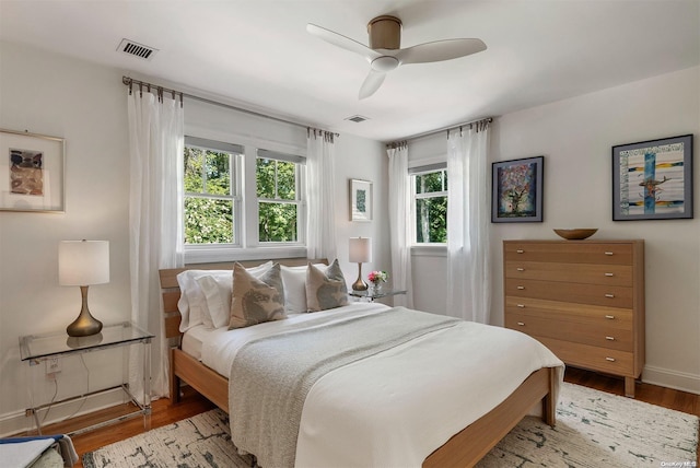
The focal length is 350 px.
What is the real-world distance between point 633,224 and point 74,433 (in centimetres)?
453

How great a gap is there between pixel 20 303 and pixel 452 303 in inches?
156

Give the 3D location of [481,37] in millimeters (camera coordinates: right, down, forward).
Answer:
(878, -1307, 2344)

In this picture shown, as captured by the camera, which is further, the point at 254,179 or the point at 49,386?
the point at 254,179

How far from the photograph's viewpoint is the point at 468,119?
404 cm

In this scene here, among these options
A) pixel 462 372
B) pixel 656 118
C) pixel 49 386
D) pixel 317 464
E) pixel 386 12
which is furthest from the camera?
pixel 656 118

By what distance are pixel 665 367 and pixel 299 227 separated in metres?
3.66

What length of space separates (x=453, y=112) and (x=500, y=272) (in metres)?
1.84

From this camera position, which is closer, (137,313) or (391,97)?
(137,313)

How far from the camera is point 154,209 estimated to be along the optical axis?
288cm

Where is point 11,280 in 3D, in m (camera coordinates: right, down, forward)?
(-2.26, 0.31, 2.35)

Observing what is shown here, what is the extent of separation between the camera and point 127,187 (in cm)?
280

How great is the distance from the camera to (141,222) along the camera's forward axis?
282 cm

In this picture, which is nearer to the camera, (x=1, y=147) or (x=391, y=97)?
(x=1, y=147)

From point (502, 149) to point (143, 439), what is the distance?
4.13 metres

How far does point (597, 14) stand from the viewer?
210cm

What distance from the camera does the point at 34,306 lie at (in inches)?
95.4

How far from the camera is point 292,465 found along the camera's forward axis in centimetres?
153

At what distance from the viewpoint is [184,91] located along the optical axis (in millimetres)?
3117

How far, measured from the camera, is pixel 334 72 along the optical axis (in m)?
2.85

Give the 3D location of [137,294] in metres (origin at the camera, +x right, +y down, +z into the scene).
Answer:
(-1.67, 0.48, 2.76)

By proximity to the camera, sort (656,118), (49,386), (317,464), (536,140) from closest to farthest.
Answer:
(317,464) → (49,386) → (656,118) → (536,140)

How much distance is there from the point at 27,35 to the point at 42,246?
4.55ft
